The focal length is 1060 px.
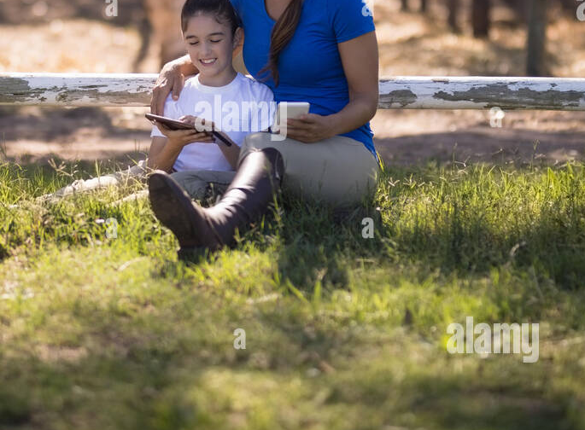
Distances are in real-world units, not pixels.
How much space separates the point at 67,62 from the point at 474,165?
5.35 metres

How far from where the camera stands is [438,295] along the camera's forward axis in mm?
3605

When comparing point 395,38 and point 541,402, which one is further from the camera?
point 395,38

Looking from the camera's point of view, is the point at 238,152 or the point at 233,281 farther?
the point at 238,152

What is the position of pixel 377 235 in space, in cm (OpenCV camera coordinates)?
(33, 8, 413)

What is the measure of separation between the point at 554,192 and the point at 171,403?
235cm

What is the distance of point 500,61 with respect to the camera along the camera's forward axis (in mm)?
9942

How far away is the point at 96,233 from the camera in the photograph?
415cm

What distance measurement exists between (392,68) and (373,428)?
23.3ft

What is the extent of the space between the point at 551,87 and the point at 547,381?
212 centimetres

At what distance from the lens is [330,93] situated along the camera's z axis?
172 inches

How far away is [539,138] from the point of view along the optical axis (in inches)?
263

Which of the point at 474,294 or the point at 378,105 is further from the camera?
the point at 378,105

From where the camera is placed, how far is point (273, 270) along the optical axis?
372cm

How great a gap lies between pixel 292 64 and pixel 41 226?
1.21m

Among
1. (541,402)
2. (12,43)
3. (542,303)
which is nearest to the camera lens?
(541,402)

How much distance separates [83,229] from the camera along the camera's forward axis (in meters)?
4.17

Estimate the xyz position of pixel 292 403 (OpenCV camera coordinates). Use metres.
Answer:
(0.00, 0.50, 2.87)

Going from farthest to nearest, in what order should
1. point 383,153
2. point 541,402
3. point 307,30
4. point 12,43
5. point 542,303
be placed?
point 12,43 → point 383,153 → point 307,30 → point 542,303 → point 541,402

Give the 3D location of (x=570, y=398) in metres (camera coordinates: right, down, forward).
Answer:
(0.76, 0.50, 2.95)

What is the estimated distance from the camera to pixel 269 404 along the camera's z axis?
2833 millimetres

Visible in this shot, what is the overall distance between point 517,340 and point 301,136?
1281mm

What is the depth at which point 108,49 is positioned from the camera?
10726 millimetres
